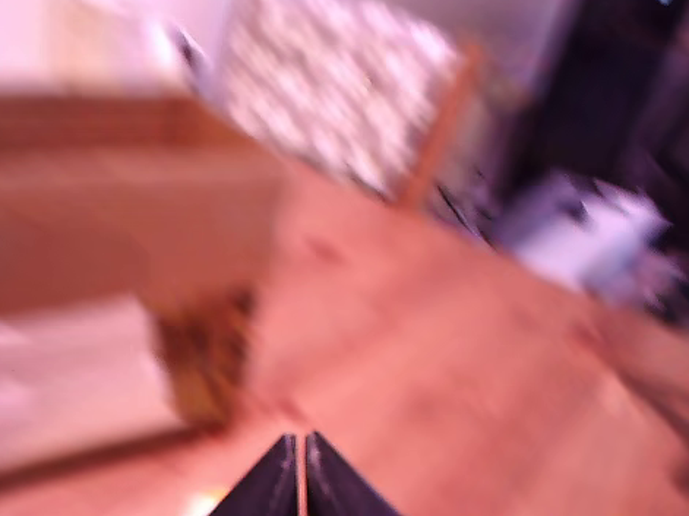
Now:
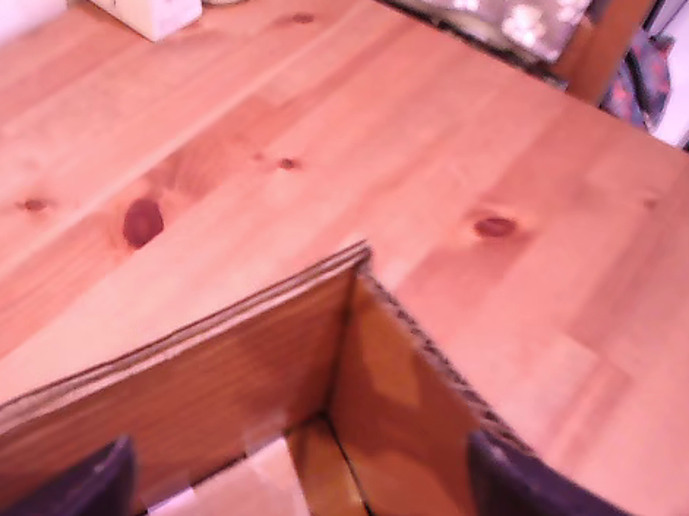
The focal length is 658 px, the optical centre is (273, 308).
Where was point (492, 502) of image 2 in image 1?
on the gripper
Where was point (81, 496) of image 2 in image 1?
on the gripper
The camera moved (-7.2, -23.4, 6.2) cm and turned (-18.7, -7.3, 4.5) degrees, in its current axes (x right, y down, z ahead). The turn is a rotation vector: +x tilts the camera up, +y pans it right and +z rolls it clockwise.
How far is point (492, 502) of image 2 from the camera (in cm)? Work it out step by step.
Match in image 1: it moves with the camera, so can't triangulate
Estimated depth ≈ 11.4 cm
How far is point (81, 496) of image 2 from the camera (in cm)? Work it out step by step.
Match in image 1: it moves with the camera, so can't triangulate
Estimated depth ≈ 10.2 cm
